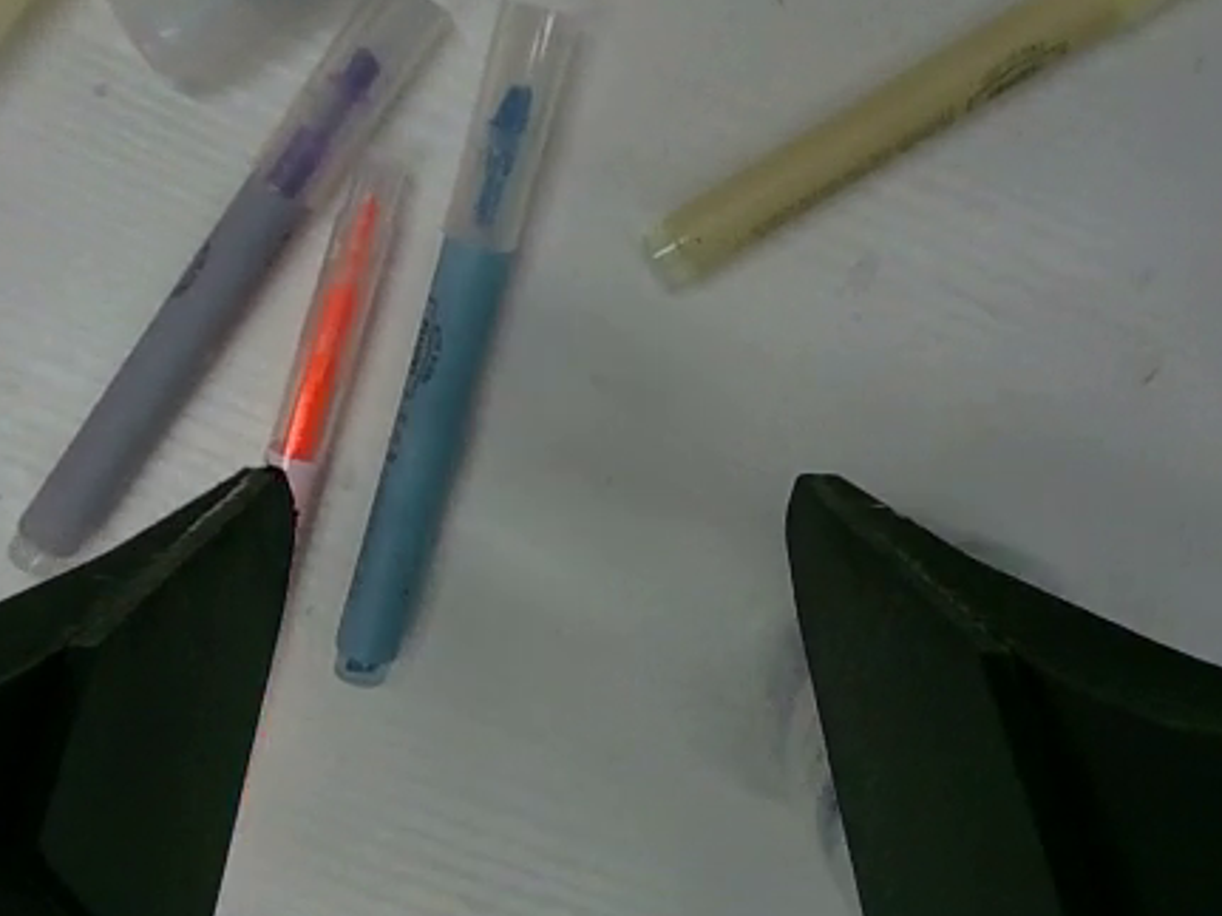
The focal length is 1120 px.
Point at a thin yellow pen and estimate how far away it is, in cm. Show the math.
Position in the image: (999, 63)
Opposite edges: (977, 25), (1013, 86)
Apparent span = sqrt((1013 - 977)**2 + (86 - 25)**2) = 71 px
Physical span ~ 1.1 cm
Depth = focal length * physical span / apparent span = 1120 * 1.1 / 71 = 17.4 cm
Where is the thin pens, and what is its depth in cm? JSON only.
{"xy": [429, 421], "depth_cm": 18.6}
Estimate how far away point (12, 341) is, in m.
0.190
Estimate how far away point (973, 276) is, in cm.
18.6
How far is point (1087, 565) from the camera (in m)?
0.197
